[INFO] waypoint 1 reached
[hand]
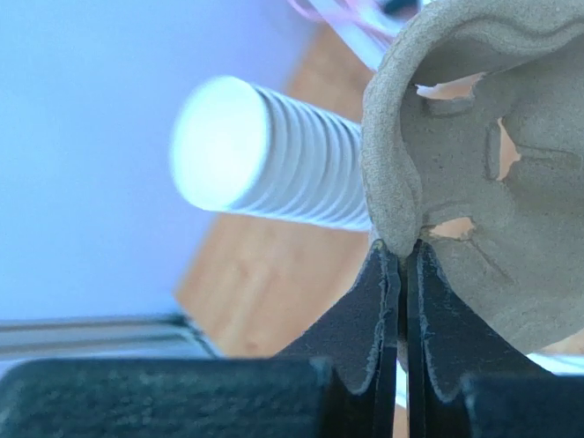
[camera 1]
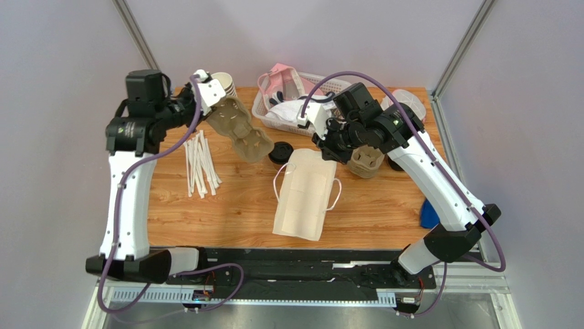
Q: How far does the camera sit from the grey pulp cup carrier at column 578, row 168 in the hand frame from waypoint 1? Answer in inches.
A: 6.0 in.
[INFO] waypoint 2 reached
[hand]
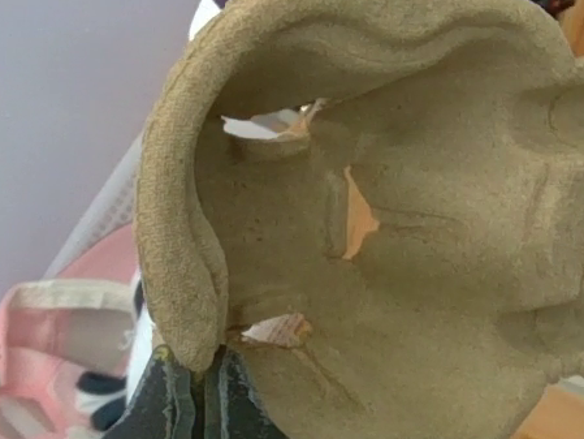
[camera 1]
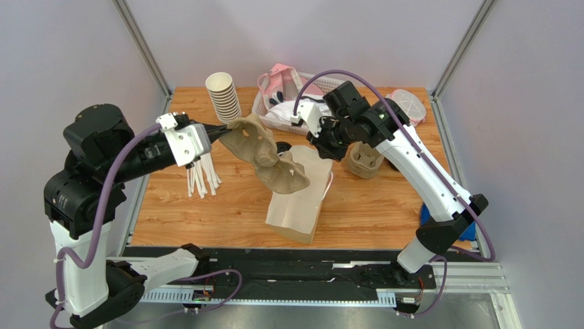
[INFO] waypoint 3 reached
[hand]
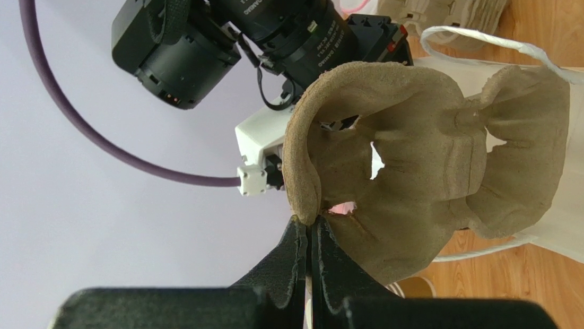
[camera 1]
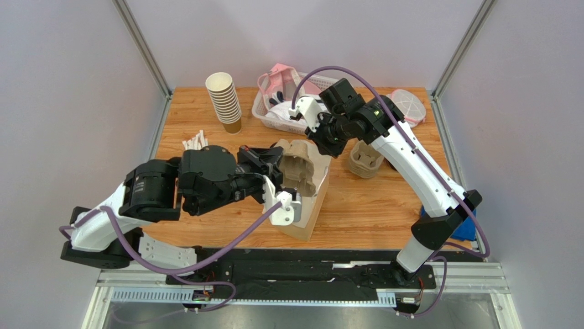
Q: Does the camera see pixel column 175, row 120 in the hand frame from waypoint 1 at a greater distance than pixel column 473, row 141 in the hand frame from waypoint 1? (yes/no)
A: Yes.
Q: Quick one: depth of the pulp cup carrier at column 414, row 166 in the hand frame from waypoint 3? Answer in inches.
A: 6.1 in.
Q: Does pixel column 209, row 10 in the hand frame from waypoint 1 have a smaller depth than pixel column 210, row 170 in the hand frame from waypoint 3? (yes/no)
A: Yes.
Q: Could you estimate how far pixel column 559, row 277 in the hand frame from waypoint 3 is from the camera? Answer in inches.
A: 17.8 in.
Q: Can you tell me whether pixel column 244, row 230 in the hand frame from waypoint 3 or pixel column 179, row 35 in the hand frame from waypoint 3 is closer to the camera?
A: Pixel column 179, row 35 in the hand frame from waypoint 3.
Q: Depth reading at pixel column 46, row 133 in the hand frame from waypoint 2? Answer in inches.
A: 33.1 in.
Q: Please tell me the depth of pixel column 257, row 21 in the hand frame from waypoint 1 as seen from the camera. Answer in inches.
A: 24.8 in.
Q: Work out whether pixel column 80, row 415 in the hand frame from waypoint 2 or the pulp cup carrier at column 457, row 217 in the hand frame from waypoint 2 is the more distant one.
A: Pixel column 80, row 415 in the hand frame from waypoint 2.
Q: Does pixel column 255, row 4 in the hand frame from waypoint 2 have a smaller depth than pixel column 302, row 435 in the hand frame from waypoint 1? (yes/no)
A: No.
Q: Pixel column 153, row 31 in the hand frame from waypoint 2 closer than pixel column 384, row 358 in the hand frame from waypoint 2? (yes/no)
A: No.
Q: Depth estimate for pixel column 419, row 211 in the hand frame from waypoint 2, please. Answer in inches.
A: 6.6 in.
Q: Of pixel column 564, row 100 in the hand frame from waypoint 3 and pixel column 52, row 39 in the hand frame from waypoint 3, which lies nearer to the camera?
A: Pixel column 564, row 100 in the hand frame from waypoint 3.
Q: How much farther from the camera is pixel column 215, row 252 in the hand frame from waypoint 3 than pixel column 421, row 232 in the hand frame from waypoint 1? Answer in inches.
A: 23.3 in.
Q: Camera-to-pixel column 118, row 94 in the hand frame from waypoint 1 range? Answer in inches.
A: 23.2 in.
